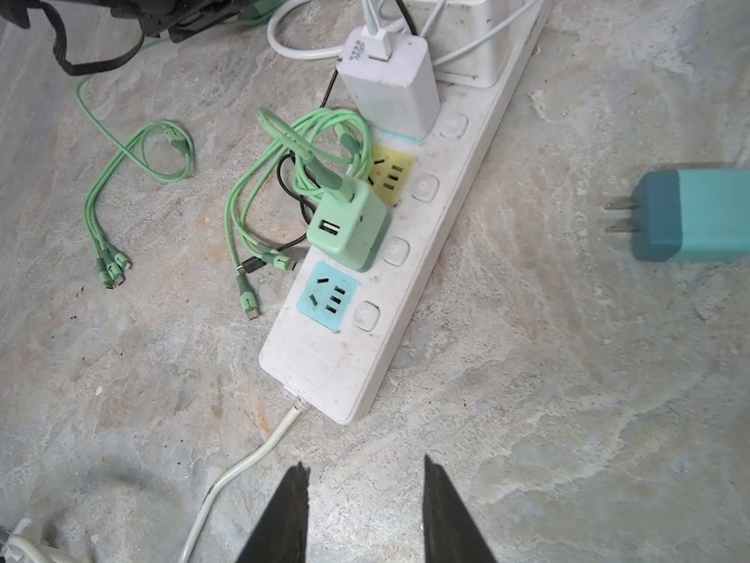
- If air were blown at the teal plug located at (699, 216) from the outside inward toward the photo's middle, which way would the teal plug located at (699, 216) be pushed, right or left?
- left
- Which of the two gets the smaller horizontal pixel coordinate, the green charger located at (347, 224) or the teal plug located at (699, 216)?
- the green charger
